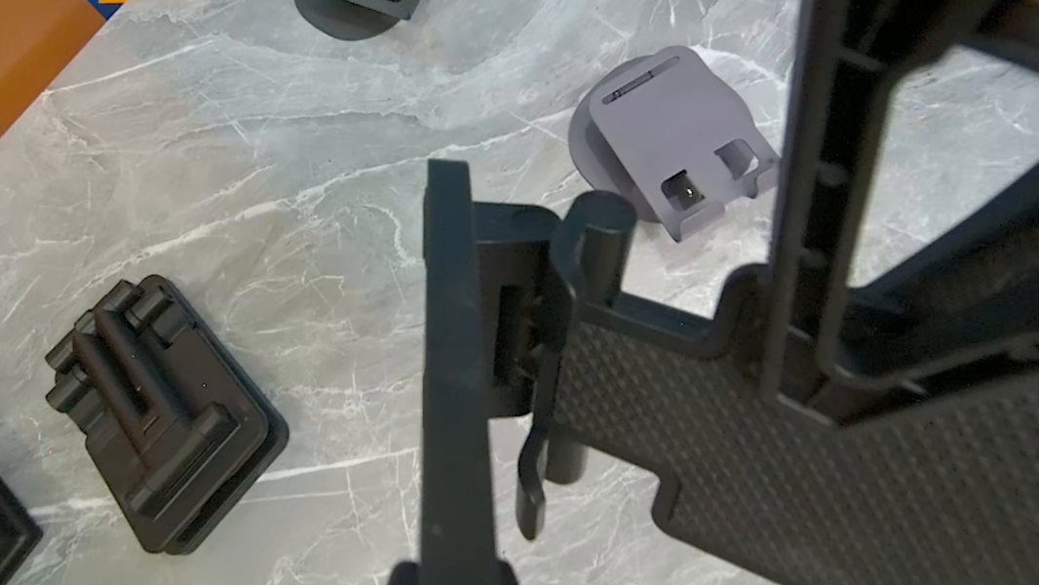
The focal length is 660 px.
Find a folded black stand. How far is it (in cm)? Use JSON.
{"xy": [162, 409], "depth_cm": 27.8}
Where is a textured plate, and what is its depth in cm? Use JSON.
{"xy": [938, 511], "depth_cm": 9.7}
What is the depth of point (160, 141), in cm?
37.7
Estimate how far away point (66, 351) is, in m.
0.31
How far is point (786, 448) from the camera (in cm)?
10.1
